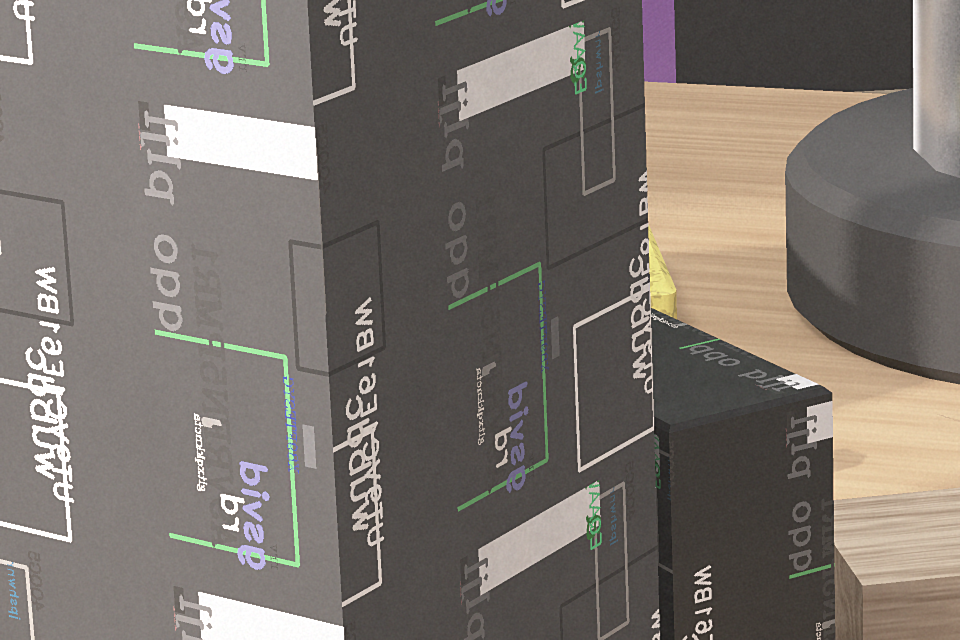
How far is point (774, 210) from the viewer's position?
880mm

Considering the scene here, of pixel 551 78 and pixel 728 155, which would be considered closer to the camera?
pixel 551 78

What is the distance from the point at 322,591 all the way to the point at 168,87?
2.43 inches

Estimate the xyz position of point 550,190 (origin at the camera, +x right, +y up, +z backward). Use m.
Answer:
(0.009, 0.016, -0.456)

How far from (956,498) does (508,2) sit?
0.608ft

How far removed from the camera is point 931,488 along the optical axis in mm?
703

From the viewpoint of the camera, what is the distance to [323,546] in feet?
1.415

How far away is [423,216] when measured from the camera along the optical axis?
0.434m

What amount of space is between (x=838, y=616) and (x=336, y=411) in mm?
178

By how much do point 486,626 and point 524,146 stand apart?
60 millimetres

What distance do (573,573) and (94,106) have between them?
0.091 m

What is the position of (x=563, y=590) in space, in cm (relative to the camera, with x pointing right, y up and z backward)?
(1.1, -3.5, -47.2)

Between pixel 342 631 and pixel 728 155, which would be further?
pixel 728 155

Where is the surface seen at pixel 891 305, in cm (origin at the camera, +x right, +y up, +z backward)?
(8.4, 0.3, -75.9)

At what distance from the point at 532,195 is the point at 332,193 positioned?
1.62 inches

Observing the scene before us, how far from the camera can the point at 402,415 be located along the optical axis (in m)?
0.437

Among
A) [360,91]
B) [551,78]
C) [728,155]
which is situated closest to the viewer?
[360,91]

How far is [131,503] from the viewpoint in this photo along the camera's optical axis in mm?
448

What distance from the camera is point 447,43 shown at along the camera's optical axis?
433mm

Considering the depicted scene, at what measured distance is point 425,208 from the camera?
1.425 feet

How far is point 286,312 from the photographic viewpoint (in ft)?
1.392

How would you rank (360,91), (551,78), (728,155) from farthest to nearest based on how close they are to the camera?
1. (728,155)
2. (551,78)
3. (360,91)
